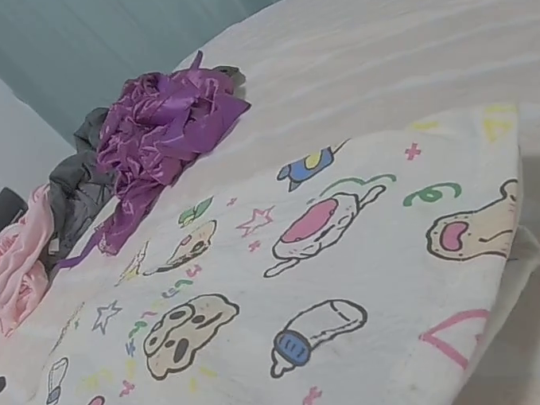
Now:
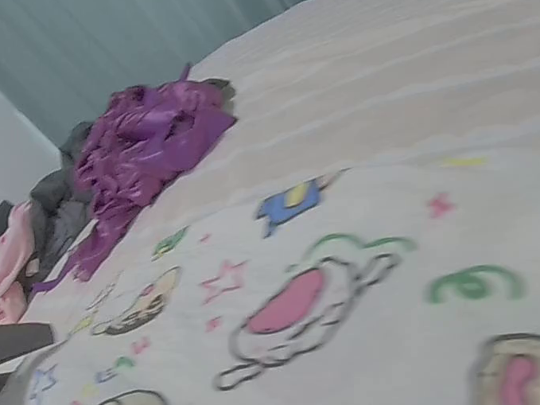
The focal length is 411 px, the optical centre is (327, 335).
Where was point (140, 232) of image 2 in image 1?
[165, 208]
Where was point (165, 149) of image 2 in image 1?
[185, 132]
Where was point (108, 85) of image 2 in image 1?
[116, 73]
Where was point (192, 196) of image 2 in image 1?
[214, 176]
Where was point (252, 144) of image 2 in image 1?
[268, 129]
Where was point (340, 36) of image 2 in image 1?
[343, 27]
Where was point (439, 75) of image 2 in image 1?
[433, 70]
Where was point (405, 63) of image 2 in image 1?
[403, 57]
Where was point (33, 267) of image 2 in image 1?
[54, 246]
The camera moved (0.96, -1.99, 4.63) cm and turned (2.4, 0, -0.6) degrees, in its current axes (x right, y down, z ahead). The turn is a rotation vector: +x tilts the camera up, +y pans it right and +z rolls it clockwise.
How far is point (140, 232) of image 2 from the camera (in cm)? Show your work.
In image 1: (165, 208)
Lens distortion: too large to triangulate
Estimated depth: about 37.4 cm
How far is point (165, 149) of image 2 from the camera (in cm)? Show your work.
In image 1: (185, 132)
Lens distortion: too large to triangulate
Estimated depth: about 38.0 cm
